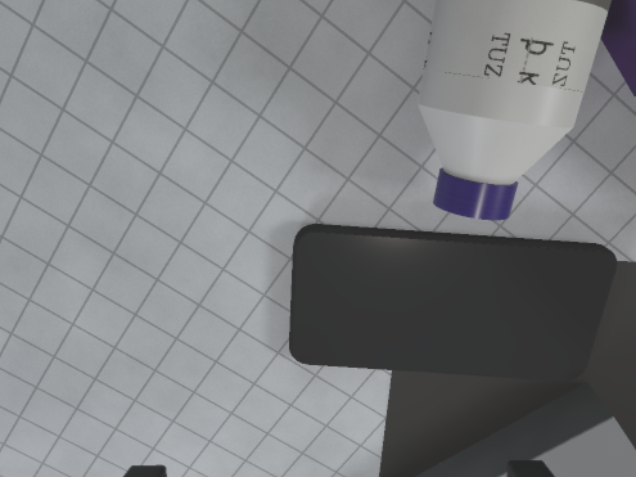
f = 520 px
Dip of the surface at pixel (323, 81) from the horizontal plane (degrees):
0°
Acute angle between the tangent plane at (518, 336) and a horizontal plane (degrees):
0°
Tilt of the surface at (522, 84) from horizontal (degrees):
2°
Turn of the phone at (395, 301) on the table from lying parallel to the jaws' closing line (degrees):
5°
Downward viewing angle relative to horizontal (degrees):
72°
